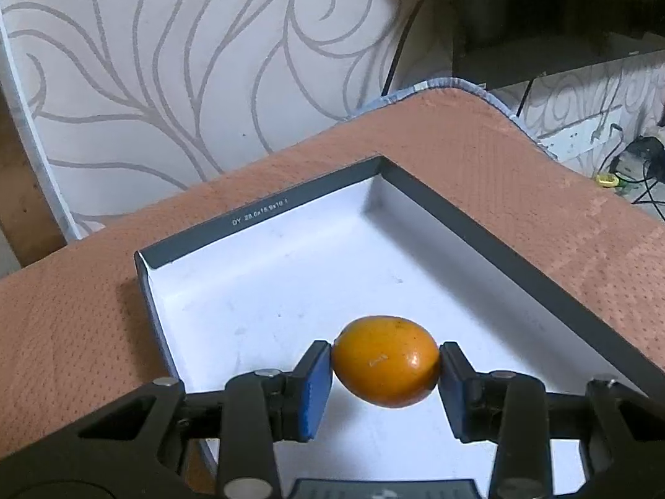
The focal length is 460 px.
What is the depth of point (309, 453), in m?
0.19
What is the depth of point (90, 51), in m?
0.33
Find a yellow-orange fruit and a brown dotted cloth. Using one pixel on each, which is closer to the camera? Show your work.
Yellow-orange fruit: at (385, 358), depth ≈ 13.1 cm
Brown dotted cloth: at (54, 341), depth ≈ 23.8 cm
Comparison: 13.1 < 23.8
Answer: yellow-orange fruit
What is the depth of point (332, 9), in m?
0.46
